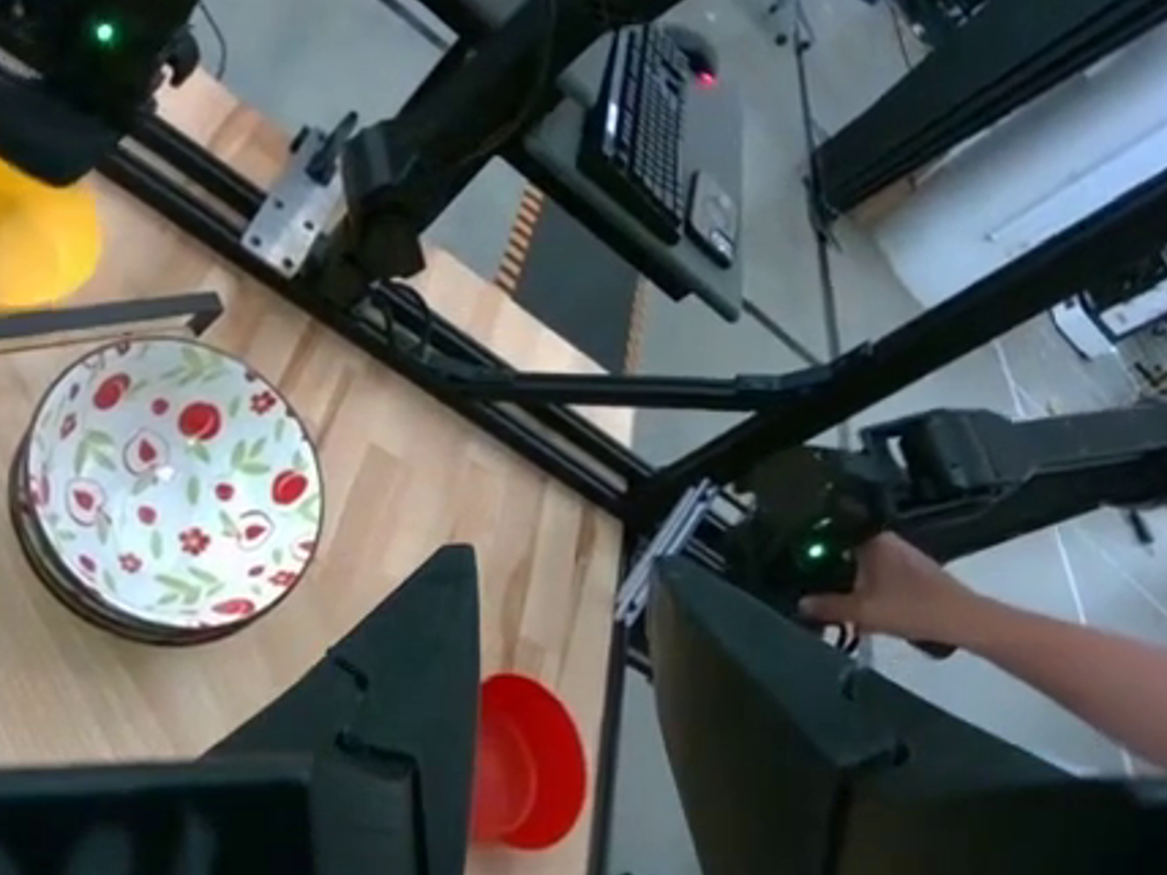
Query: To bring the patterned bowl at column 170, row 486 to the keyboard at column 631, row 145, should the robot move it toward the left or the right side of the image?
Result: Right.
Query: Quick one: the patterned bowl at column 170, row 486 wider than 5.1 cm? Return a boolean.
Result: True
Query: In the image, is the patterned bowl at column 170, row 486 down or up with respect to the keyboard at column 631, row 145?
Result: Down.
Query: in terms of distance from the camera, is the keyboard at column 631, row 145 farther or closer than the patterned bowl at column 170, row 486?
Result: Farther.
